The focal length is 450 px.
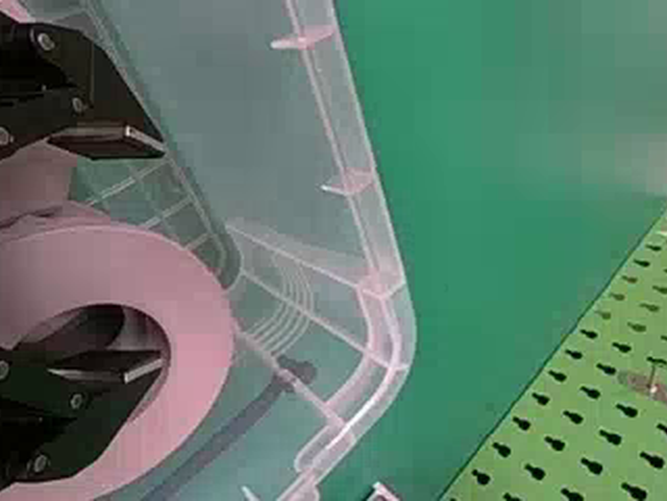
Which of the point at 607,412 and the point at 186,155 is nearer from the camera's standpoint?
the point at 186,155

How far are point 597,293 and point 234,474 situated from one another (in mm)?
745

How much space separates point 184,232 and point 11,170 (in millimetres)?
108

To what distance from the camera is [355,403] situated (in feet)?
0.628

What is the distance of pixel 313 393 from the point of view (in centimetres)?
20.4

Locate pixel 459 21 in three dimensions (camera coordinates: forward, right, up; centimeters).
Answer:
(36.8, 10.5, 18.9)

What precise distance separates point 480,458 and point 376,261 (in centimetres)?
55.4

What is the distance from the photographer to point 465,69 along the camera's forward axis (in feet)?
1.273

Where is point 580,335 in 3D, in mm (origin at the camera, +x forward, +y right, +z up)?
(706, 400, -137)

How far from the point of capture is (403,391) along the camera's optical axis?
46.2 cm

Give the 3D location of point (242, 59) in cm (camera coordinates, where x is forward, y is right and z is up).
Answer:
(15.0, -3.0, 6.3)

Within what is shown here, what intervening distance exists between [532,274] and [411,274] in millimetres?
244

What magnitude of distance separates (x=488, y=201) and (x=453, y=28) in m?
0.176

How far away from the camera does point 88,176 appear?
22.6cm

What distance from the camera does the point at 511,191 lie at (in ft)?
1.600

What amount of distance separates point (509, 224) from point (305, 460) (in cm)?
40.3

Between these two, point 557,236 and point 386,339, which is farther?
point 557,236

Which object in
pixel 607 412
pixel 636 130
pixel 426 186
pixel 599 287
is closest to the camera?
pixel 426 186

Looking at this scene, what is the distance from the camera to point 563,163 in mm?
546

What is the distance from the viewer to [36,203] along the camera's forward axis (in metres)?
0.169

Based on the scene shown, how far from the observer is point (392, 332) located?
185 mm

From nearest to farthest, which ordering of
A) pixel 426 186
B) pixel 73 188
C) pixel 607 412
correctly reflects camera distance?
pixel 73 188 → pixel 426 186 → pixel 607 412

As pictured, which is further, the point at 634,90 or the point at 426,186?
the point at 634,90
